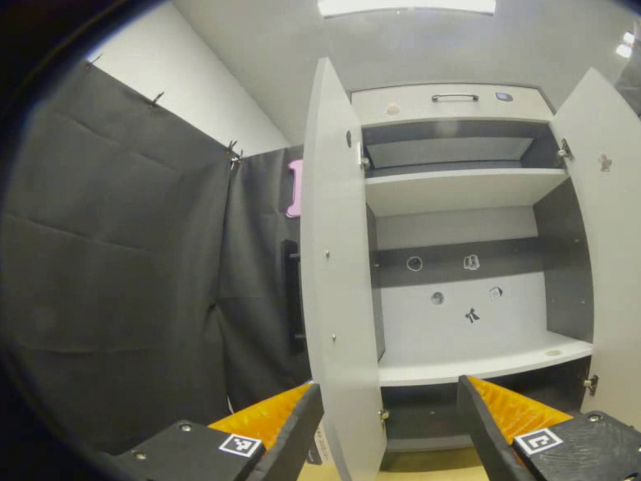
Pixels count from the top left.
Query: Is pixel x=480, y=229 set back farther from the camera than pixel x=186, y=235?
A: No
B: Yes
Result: A
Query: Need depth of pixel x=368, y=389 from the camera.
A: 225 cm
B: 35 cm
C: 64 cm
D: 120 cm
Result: B
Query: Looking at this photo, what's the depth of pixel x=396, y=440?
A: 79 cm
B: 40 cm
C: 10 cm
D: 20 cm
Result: B
